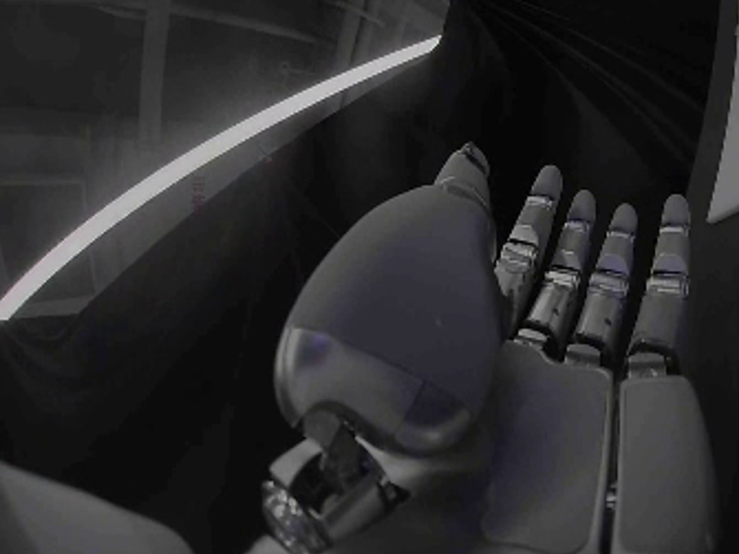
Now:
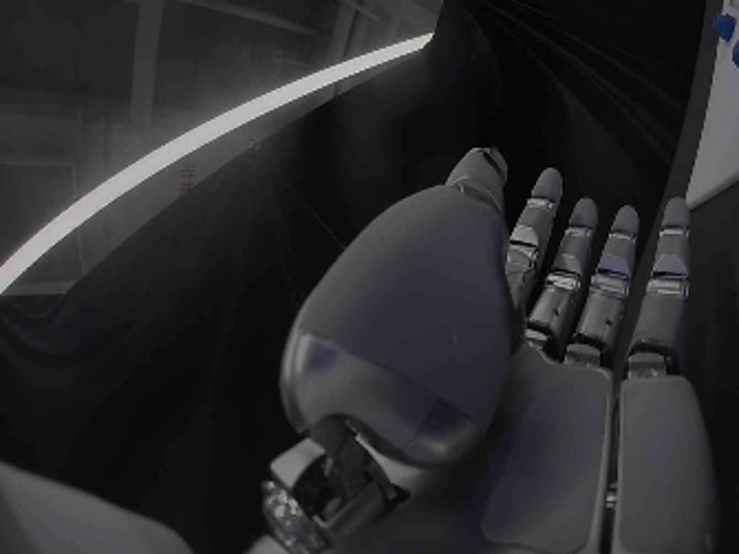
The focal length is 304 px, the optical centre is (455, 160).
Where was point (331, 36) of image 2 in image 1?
[337, 44]
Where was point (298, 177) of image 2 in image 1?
[309, 189]
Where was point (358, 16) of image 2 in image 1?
[363, 23]
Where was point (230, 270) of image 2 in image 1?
[243, 286]
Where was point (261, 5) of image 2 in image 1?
[266, 16]
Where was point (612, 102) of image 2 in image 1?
[622, 101]
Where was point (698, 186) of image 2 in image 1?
[721, 201]
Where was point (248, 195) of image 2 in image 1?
[259, 209]
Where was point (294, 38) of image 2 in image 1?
[300, 47]
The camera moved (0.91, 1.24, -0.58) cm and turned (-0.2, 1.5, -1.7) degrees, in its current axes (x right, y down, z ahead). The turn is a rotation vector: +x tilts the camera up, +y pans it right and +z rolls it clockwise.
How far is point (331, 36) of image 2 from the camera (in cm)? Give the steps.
In image 1: (337, 44)
Lens distortion: too large to triangulate
Depth by eye ≈ 235.4 cm
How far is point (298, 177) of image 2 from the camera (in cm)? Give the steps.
In image 1: (309, 189)
Lens distortion: too large to triangulate
Depth by eye ≈ 84.7 cm
